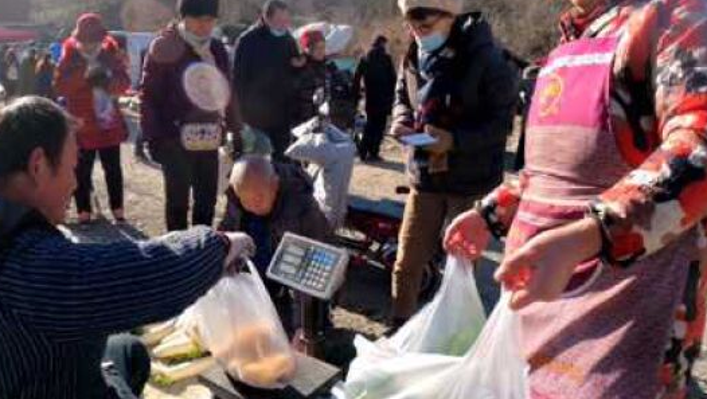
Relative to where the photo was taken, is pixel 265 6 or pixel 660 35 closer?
pixel 660 35

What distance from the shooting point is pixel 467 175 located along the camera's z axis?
3.44 m

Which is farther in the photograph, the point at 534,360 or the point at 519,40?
the point at 519,40

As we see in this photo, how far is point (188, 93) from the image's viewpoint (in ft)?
15.9

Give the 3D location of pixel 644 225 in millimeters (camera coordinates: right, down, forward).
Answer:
(438, 38, 1068)

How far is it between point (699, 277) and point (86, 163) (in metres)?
5.24

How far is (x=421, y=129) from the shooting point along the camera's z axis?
140 inches

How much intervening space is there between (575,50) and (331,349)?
2.22 metres

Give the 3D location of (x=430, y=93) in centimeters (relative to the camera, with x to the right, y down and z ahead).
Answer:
(38, -52, 350)

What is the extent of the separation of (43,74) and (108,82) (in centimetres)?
564

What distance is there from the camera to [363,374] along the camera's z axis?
5.90ft

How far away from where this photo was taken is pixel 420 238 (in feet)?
11.4

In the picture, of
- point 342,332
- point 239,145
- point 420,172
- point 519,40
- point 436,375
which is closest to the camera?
point 436,375

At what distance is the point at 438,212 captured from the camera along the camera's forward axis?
3.51 meters

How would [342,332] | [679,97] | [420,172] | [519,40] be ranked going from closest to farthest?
[679,97]
[420,172]
[342,332]
[519,40]

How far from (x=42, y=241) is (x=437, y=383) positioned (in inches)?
36.3

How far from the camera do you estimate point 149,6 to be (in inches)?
1354

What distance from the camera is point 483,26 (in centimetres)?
350

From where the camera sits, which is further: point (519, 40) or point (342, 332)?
point (519, 40)

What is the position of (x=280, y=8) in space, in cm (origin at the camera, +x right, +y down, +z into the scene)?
(-60, -157, 594)

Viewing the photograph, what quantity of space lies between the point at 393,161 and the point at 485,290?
5.25 m

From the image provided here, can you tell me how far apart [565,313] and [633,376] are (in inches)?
6.9

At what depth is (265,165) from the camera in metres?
3.28
